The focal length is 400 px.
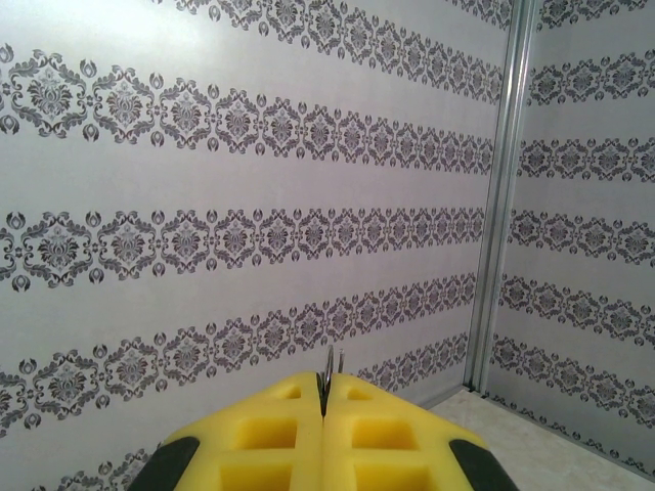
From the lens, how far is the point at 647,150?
0.635 metres

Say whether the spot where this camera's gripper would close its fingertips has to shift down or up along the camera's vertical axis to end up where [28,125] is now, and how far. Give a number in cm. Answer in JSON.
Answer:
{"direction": "up", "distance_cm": 13.9}

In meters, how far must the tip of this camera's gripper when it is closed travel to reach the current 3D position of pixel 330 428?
0.027

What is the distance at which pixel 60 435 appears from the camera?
1.294 feet

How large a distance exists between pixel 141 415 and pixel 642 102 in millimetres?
849

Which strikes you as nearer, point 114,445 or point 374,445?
point 374,445

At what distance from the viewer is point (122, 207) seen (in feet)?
1.296

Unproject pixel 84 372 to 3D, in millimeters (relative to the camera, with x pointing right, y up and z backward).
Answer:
(-236, -124, -399)

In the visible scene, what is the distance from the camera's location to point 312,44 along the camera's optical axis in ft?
1.644

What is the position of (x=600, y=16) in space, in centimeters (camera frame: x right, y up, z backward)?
(47.1, 39.1, -67.1)

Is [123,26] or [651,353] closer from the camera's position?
[123,26]

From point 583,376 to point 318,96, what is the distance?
2.246 ft

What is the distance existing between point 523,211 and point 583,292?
0.184m

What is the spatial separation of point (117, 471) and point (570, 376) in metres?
0.761

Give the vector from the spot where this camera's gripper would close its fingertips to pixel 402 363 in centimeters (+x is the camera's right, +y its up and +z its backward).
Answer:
(15.0, -17.7, -64.7)

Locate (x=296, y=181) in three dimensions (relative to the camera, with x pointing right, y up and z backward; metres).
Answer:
(-0.031, 0.087, -0.521)

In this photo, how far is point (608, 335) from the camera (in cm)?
69.7

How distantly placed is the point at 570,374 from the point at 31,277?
85.5cm

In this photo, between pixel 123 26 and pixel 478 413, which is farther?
pixel 478 413

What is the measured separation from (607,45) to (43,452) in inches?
37.93

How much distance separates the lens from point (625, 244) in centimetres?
66.7

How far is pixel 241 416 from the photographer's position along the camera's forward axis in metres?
0.072

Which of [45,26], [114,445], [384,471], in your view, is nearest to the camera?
[384,471]

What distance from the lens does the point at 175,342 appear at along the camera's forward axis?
17.90 inches

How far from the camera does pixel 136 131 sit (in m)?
0.391

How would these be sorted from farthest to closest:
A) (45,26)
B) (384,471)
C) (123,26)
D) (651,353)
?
(651,353) → (123,26) → (45,26) → (384,471)

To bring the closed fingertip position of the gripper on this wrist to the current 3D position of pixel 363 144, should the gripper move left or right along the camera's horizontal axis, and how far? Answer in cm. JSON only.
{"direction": "right", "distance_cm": 6.2}
